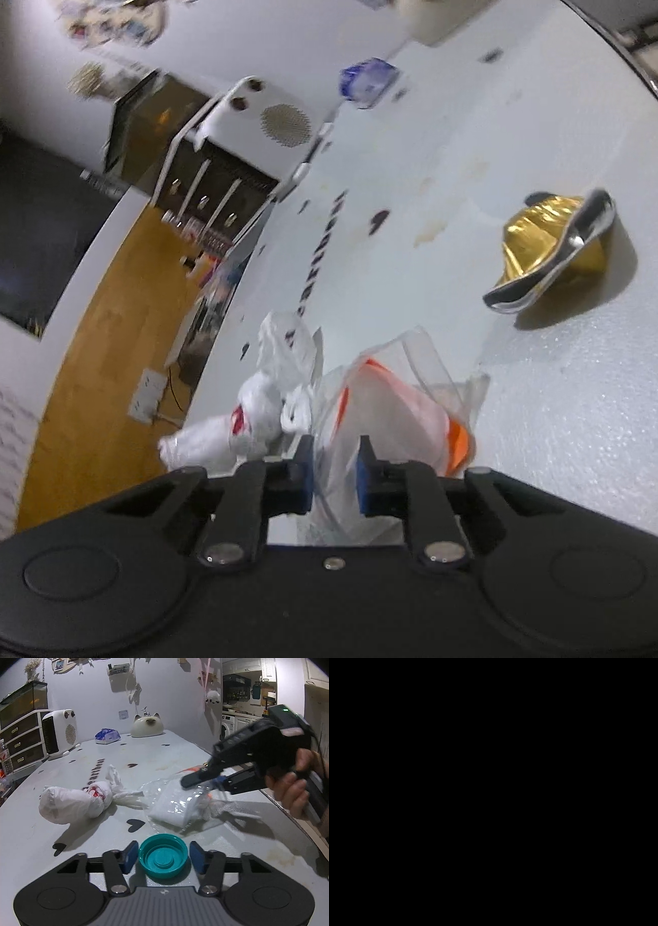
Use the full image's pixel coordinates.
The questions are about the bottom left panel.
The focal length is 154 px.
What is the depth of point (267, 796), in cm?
26.0
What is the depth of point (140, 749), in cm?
52.4
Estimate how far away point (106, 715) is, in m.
0.771
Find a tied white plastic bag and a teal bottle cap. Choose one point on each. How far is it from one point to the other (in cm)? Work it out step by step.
Tied white plastic bag: pixel (70, 802), depth ≈ 16.6 cm
Teal bottle cap: pixel (163, 859), depth ≈ 14.0 cm
Difference in the image plane ≈ 12.9 cm
Depth difference = 16.6 − 14.0 = 2.6 cm
Straight-line distance = √(difference in the image plane² + depth difference²) = √(12.9² + 2.6²) = 13.2 cm
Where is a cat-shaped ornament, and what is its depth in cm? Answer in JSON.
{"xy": [147, 726], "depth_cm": 67.8}
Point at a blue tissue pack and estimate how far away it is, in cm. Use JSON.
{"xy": [107, 735], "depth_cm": 63.6}
